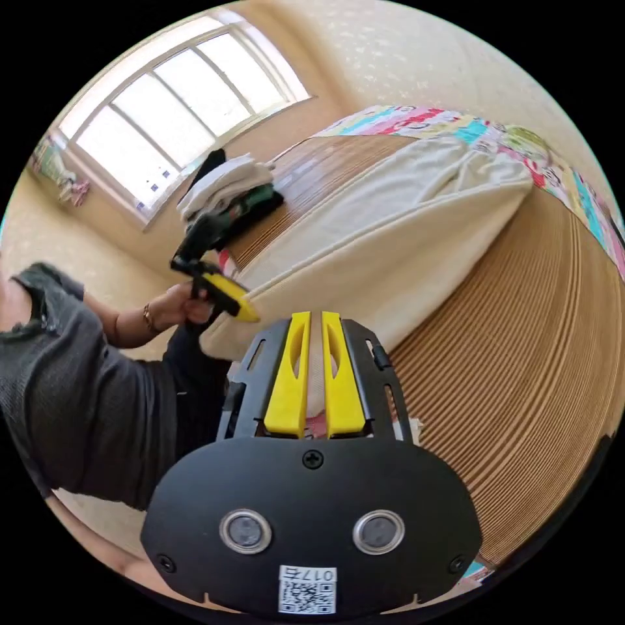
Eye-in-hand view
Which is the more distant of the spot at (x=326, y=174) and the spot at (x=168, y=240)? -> the spot at (x=168, y=240)
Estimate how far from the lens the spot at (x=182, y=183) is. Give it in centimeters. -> 112.4 centimetres
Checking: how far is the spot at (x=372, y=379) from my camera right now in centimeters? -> 7.5 centimetres
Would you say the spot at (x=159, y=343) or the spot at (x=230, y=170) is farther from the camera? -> the spot at (x=159, y=343)
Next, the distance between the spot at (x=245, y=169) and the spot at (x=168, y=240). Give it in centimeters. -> 154.1 centimetres
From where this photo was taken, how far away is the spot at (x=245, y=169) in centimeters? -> 46.9 centimetres
